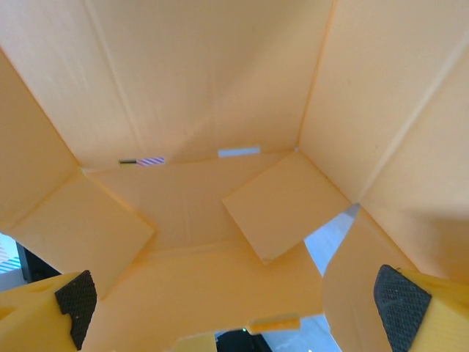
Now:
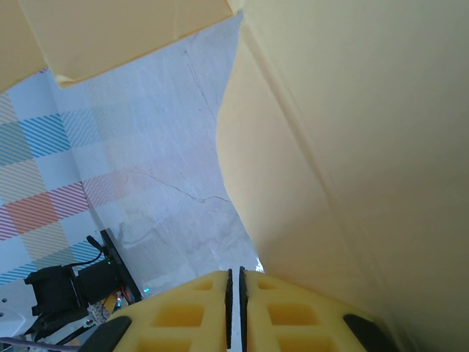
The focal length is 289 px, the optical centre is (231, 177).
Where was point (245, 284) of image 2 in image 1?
on the gripper
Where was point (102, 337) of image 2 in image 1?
on the gripper
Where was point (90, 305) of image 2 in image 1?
out of view
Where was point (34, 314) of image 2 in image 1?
out of view
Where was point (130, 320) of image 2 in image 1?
on the gripper
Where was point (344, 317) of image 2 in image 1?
on the gripper
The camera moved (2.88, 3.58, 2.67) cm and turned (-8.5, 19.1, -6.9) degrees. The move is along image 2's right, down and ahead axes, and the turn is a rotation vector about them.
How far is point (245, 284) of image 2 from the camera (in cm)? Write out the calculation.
Same point in image 1: it moves with the camera, so can't triangulate
Depth by eye: about 7.8 cm
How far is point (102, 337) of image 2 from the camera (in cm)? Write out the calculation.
Same point in image 1: it moves with the camera, so can't triangulate
Depth by eye: about 5.6 cm
